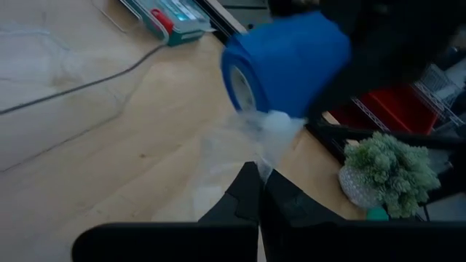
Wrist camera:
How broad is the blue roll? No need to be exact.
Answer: About 3 inches.
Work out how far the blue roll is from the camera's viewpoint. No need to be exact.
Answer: About 4 inches.
